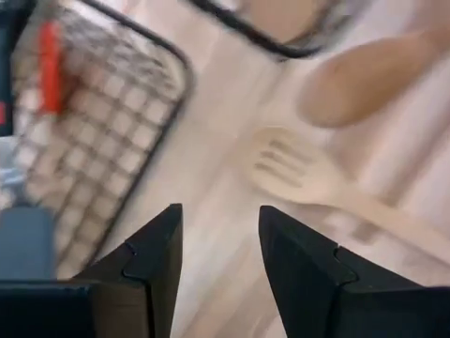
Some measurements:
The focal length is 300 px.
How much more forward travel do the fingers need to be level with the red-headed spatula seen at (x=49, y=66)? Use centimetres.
approximately 20.4 centimetres
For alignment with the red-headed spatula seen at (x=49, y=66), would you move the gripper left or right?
left
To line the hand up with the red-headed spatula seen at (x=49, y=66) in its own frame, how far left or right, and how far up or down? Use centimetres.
left 14.8 centimetres and up 5.2 centimetres
